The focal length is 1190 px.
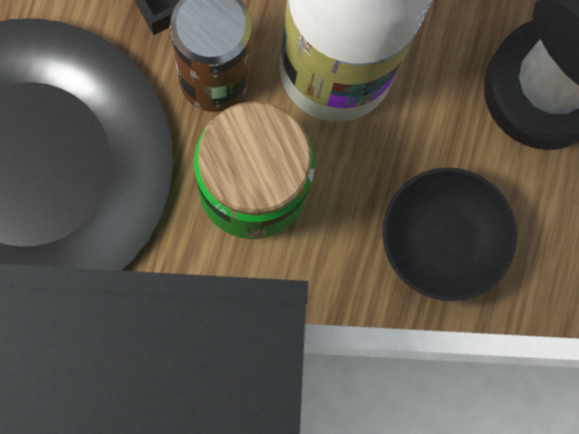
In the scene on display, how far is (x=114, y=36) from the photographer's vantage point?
0.90 m

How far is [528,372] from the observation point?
1.676ft

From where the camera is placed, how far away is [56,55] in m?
0.89

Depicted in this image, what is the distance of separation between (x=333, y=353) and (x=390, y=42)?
0.907 ft

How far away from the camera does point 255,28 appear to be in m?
0.91

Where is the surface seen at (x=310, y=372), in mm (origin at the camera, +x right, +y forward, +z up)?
(9, 506, -66)

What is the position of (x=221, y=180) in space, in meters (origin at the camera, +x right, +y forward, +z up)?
(-0.044, 0.779, 0.024)

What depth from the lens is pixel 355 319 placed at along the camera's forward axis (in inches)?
34.57

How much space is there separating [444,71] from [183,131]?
0.670 feet

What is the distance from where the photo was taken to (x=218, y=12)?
771 millimetres

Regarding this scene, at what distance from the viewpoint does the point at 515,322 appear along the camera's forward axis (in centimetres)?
88.3

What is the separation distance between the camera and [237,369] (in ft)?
1.38

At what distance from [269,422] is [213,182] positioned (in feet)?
1.23

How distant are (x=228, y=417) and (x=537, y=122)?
1.697 feet

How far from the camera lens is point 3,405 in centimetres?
41.4

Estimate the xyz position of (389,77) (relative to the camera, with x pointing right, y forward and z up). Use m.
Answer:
(0.069, 0.820, 0.097)

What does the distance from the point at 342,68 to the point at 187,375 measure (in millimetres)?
382
